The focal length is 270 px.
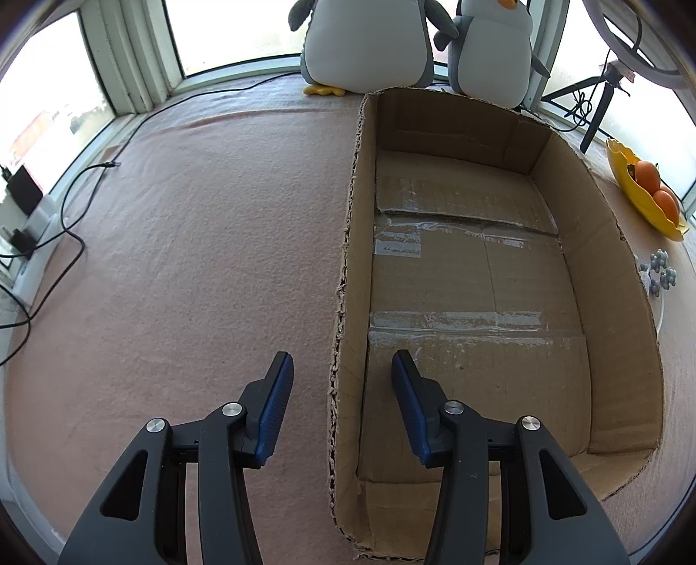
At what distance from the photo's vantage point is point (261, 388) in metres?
0.09

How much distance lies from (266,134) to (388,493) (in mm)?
304

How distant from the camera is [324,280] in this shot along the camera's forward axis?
0.510 feet

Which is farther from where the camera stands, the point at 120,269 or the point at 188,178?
the point at 188,178

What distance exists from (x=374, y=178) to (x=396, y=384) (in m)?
0.14

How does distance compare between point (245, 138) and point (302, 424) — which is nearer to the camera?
point (302, 424)

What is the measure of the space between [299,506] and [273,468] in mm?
24

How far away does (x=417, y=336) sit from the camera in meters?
0.14

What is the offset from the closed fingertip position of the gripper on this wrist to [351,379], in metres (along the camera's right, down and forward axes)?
(0.003, -0.003, -0.038)

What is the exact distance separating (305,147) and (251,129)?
3.23 inches

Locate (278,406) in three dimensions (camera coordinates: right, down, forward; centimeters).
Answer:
(-2.4, 4.3, 9.1)

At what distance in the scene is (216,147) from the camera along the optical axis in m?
0.23

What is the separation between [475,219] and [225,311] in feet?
0.58

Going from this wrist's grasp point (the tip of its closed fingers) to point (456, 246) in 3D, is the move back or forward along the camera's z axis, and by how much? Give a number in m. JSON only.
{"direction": "forward", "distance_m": 0.030}

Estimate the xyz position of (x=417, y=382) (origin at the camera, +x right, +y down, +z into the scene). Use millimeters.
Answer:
(27, 34, 92)

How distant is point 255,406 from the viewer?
80mm

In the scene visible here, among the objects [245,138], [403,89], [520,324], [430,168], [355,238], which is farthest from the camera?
[245,138]

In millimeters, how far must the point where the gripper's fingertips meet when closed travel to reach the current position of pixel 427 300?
57

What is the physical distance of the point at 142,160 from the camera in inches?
9.36

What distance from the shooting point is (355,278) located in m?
0.10

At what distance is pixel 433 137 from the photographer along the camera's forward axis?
0.19 m

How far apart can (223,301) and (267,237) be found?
0.05m

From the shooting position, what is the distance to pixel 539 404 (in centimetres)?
11.3

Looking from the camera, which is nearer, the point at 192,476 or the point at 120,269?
the point at 192,476

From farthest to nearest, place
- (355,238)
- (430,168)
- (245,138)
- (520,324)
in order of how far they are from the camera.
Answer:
(245,138) > (430,168) > (520,324) > (355,238)

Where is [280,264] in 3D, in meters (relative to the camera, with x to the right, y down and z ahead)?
(-0.038, -0.015, 0.161)

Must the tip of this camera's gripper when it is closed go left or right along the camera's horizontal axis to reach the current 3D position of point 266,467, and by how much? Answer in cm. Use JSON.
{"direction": "left", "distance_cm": 3.8}
